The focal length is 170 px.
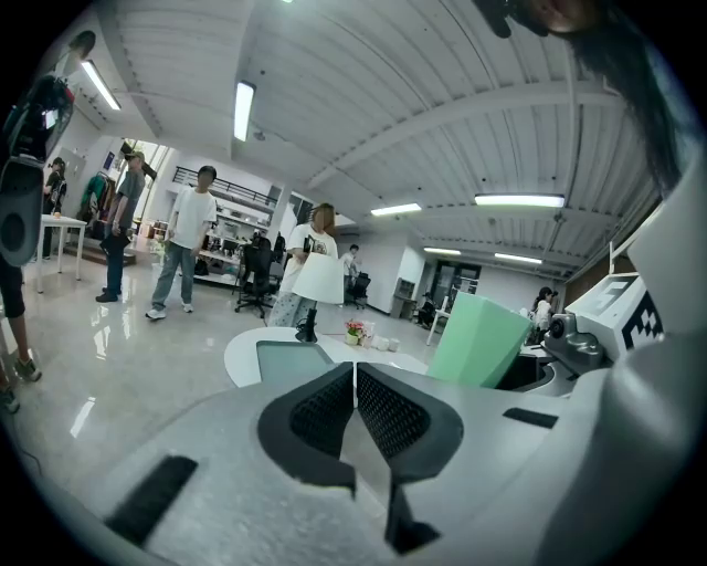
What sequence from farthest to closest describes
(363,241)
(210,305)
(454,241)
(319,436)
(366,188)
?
(363,241)
(454,241)
(366,188)
(210,305)
(319,436)

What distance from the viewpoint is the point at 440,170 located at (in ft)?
7.03

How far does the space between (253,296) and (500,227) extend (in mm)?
5122

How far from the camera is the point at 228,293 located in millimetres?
2676

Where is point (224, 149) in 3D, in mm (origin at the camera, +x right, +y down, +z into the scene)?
(-2745, -2818, 2455)

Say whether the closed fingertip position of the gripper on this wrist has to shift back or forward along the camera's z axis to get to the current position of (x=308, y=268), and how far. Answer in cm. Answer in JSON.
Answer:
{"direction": "forward", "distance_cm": 49.7}

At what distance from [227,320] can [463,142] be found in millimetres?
3679

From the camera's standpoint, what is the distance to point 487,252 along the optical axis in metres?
4.23

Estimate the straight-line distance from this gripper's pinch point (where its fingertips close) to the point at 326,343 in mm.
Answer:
636

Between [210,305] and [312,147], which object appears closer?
[210,305]

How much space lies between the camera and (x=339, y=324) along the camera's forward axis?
10.124 feet

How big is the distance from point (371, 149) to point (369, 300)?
4.25 meters

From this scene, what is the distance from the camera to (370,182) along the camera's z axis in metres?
3.11

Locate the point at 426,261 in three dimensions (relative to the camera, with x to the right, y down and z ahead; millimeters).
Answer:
(2625, -732, 5680)

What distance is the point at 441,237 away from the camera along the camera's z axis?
4.76m

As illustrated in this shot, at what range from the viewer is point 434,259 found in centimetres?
563.5

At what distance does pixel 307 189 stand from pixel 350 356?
435.5 cm

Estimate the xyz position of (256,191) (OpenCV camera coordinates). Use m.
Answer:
(-2.712, -2.527, 3.965)

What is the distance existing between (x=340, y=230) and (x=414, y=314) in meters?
4.02

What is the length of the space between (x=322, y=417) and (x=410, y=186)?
352.4 centimetres

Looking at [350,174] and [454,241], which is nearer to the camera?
[350,174]

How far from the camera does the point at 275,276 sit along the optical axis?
3.15 meters

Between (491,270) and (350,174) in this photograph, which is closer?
(350,174)

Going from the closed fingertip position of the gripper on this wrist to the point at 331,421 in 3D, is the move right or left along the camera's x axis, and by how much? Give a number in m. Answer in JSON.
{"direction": "left", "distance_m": 0.020}

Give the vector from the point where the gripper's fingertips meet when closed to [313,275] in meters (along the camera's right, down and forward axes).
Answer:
(-0.155, -0.075, 0.485)

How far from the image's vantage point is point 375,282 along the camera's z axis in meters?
5.42

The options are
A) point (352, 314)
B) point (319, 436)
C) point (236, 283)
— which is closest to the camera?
point (319, 436)
